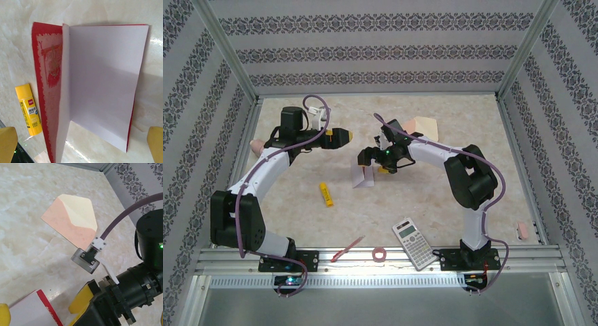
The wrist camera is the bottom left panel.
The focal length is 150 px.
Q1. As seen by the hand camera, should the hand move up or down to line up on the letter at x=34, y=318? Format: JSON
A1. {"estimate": "down"}

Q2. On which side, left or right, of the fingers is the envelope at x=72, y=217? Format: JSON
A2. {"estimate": "left"}

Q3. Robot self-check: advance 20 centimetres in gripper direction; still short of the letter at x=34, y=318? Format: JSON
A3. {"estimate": false}

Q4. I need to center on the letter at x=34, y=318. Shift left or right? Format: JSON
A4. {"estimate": "left"}

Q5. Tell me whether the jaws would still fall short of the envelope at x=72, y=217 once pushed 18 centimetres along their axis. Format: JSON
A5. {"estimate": true}

